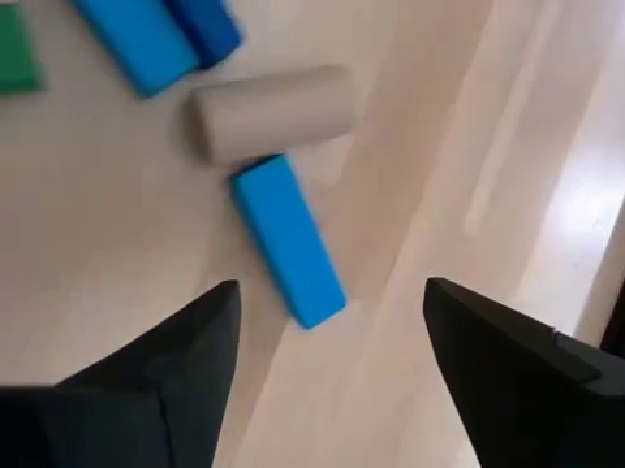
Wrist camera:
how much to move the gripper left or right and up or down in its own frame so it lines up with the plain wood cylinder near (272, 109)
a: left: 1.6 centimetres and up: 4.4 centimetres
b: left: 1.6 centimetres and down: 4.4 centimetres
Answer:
a: left: 1.6 centimetres and up: 4.4 centimetres
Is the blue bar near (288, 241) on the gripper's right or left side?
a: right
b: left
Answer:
b: left
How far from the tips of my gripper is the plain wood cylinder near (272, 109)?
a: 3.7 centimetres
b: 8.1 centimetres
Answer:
b: 8.1 centimetres
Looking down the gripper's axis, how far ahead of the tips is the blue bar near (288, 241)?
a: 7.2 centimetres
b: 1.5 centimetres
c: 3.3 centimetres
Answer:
a: 7.2 centimetres
